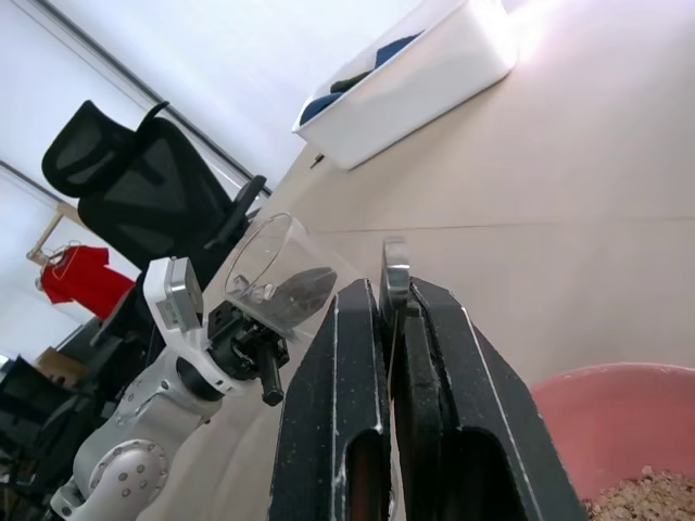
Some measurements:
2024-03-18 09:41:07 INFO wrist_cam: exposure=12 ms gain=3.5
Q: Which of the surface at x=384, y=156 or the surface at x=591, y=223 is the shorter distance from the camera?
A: surface at x=591, y=223
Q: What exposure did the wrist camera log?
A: 12 ms
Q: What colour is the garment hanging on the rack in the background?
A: Bright red
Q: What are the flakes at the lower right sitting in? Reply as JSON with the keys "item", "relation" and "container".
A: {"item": "flakes", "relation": "in", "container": "bowl"}
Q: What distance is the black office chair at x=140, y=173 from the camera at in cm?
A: 106.0
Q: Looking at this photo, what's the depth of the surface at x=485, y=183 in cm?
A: 34.9
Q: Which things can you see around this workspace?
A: I can see a black gripper, a white robot arm, a clear container, a white bin with dark cloth in it, a pink bowl of flakes, an office chair and a red garment on a rack.
